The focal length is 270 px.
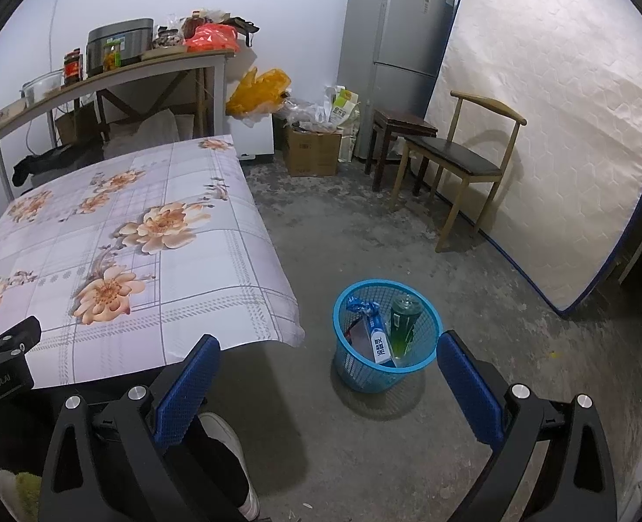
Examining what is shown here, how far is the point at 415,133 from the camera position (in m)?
1.267

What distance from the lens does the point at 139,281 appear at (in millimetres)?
229

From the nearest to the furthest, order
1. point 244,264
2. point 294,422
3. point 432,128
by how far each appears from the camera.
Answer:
point 244,264 < point 294,422 < point 432,128

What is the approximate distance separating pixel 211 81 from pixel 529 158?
1933 millimetres

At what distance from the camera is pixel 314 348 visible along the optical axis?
733 millimetres

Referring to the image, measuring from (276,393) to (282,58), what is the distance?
218.0 centimetres

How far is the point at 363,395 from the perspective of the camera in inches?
24.91

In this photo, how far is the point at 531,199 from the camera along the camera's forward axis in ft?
3.224

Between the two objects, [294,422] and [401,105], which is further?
[401,105]

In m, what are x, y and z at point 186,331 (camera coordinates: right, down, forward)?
(-0.111, 0.058, 0.197)

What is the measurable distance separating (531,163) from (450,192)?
1.887 feet

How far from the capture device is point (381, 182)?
1618mm

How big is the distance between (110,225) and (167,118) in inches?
47.65

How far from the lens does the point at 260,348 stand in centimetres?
71.6

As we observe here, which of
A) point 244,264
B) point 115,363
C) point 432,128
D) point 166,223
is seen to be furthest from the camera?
point 432,128

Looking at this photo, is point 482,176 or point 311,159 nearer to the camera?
point 482,176

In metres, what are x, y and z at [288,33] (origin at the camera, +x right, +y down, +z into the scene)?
(-0.259, -1.753, 1.507)

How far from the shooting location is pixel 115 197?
0.352 meters

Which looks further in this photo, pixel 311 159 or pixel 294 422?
pixel 311 159

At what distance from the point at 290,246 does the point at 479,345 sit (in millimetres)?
802

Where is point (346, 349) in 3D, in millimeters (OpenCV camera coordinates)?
(50, 173, 504)

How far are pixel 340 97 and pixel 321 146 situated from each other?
600 millimetres

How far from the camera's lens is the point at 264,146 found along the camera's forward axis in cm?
161.5
